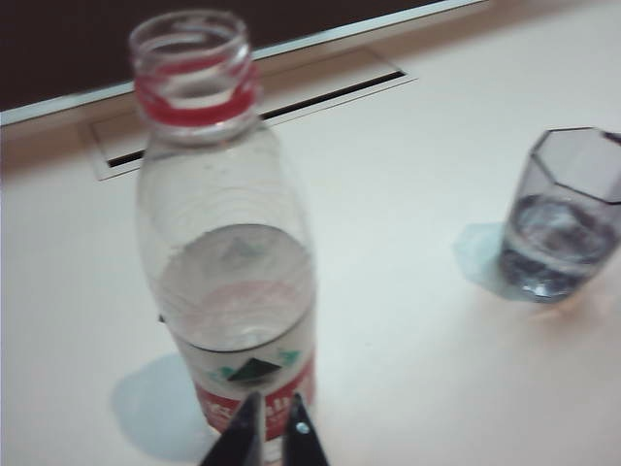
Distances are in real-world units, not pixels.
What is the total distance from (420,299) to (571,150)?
0.146m

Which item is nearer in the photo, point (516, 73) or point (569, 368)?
point (569, 368)

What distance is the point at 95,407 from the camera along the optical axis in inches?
10.62

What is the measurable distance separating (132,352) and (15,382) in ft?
0.237

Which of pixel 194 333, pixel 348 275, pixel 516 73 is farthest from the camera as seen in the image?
pixel 516 73

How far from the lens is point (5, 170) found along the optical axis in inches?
16.91

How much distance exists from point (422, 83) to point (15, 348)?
49.9 cm

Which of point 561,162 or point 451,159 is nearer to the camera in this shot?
point 561,162

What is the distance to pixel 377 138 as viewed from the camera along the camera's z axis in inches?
18.56

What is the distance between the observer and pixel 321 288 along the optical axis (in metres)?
0.332

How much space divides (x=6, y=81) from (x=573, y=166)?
529 mm

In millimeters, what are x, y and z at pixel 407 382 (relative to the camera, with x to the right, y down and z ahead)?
(56, 94, 281)

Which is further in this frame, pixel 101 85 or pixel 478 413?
pixel 101 85

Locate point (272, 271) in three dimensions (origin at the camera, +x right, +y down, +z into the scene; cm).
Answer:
(-1.5, 1.2, 14.5)

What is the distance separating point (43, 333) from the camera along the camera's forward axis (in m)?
0.305

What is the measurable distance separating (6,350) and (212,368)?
0.214 metres

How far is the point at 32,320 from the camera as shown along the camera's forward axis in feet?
1.022

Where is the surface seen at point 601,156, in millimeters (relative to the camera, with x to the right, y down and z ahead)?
(192, -53, 301)

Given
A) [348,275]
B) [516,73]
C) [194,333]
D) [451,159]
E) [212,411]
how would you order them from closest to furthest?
1. [194,333]
2. [212,411]
3. [348,275]
4. [451,159]
5. [516,73]

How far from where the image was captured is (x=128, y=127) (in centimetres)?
48.1

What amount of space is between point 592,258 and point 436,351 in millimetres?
118

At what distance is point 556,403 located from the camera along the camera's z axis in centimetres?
27.2

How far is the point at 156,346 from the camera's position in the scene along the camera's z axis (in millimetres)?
298
